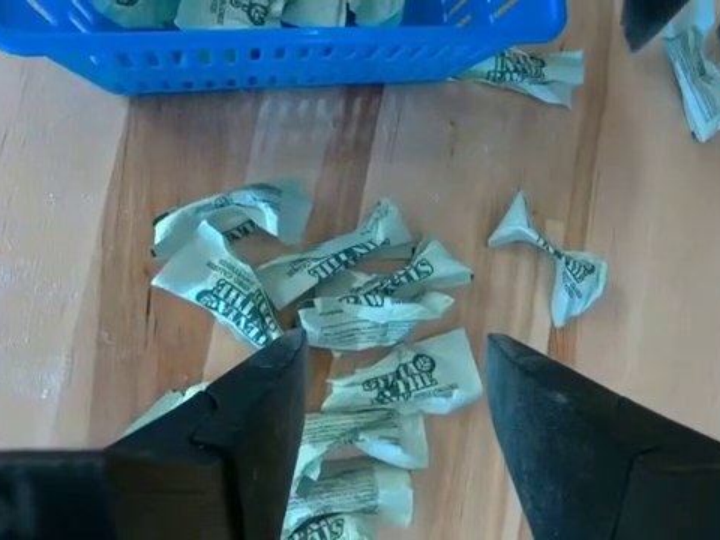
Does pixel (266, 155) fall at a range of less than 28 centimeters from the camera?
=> yes
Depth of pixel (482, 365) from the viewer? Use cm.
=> roughly 18.8 centimeters
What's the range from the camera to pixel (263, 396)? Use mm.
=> roughly 76 millimeters
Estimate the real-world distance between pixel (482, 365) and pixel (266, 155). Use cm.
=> roughly 11.3 centimeters
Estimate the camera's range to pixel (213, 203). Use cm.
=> roughly 15.6 centimeters
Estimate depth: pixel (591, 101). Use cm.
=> roughly 20.4 centimeters
